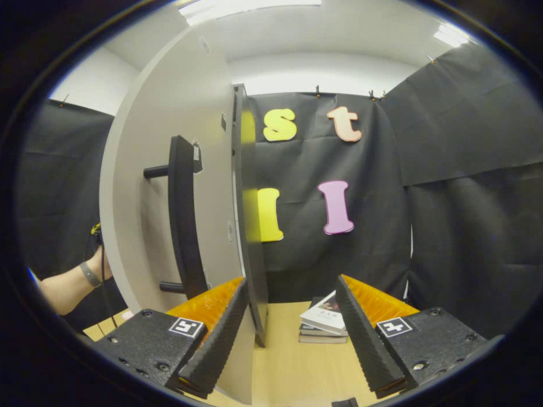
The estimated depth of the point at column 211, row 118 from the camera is 0.273 m.
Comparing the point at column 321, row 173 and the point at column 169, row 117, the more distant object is the point at column 321, row 173.
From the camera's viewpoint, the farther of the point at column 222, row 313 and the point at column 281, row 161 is the point at column 281, row 161.
